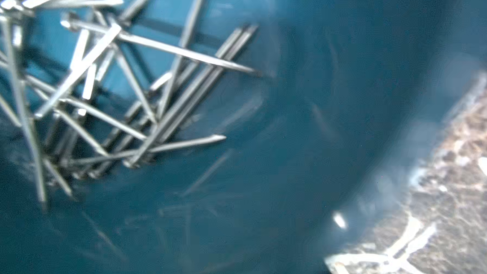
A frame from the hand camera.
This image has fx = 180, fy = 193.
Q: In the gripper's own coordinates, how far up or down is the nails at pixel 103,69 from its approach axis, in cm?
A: up by 7.2cm
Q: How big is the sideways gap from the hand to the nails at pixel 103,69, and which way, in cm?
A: left by 6.6cm
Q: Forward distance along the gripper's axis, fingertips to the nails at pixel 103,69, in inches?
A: 0.8in
